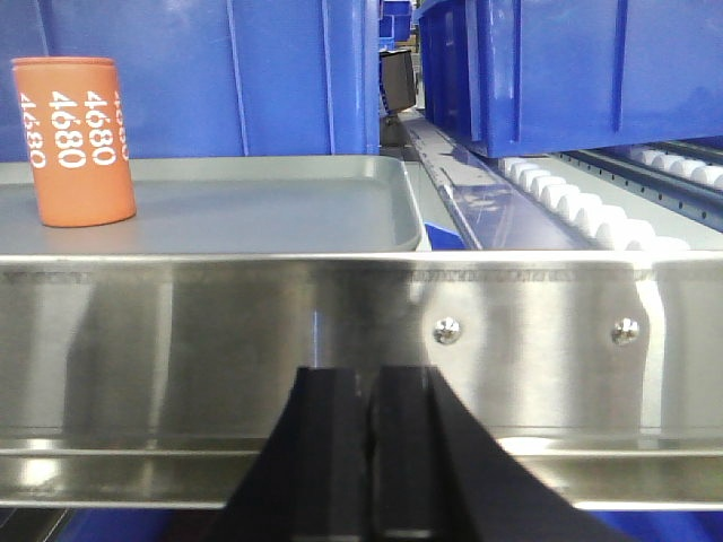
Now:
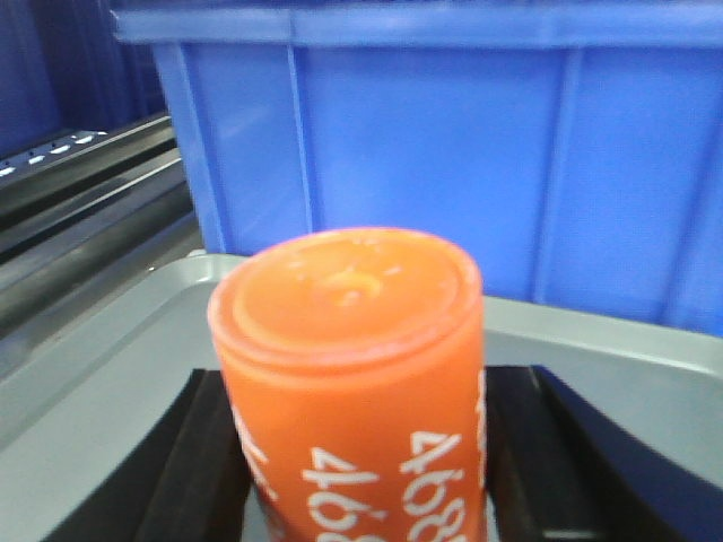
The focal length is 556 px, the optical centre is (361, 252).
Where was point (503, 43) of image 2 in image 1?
out of view
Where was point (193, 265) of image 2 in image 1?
out of view
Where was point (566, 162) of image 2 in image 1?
[234, 39]
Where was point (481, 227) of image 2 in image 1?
[189, 100]
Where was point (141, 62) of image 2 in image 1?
out of view
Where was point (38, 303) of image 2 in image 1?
out of view
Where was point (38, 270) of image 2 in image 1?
out of view
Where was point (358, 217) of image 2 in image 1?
hidden
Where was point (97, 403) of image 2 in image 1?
out of view
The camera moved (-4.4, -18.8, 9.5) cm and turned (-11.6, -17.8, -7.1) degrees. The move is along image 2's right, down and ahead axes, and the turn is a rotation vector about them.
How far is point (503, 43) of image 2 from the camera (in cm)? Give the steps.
Same point in image 1: out of view, so can't triangulate
Depth ≈ 23.9 cm
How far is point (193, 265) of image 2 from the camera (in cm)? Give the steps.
Same point in image 1: out of view, so can't triangulate
Depth ≈ 36.7 cm
